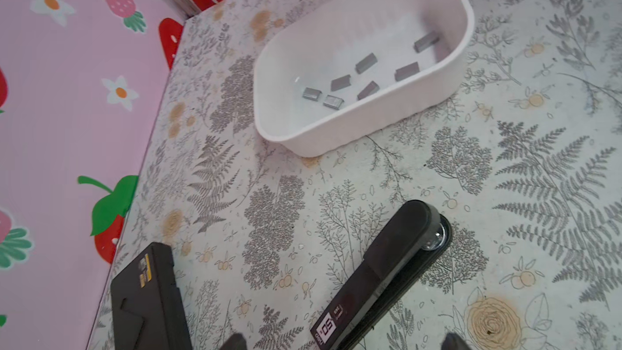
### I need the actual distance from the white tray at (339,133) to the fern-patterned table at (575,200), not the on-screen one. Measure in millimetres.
~220 mm

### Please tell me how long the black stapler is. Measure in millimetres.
~148 mm

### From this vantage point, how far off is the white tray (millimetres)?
~321 mm

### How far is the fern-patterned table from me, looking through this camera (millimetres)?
~239 mm

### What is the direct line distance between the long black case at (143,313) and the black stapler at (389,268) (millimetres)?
~322 mm

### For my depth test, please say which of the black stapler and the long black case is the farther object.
the long black case

